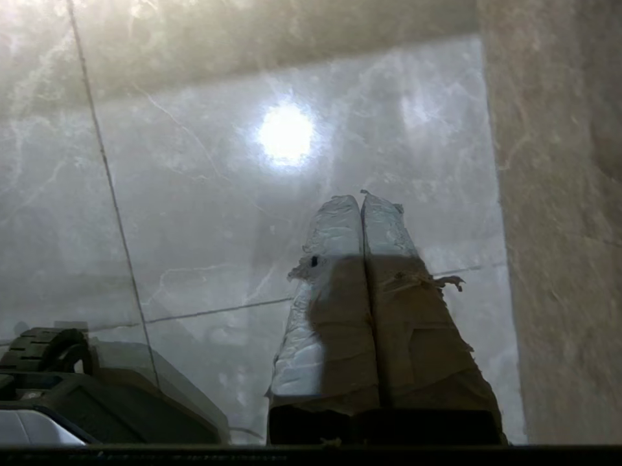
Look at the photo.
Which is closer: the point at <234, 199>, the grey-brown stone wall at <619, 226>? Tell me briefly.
The grey-brown stone wall at <619, 226>, it seems.
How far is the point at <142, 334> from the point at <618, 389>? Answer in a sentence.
I get 0.626 meters.
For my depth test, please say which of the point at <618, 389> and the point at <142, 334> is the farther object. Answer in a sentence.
The point at <142, 334> is the farther one.
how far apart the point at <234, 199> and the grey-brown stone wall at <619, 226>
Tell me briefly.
About 0.472 meters apart.
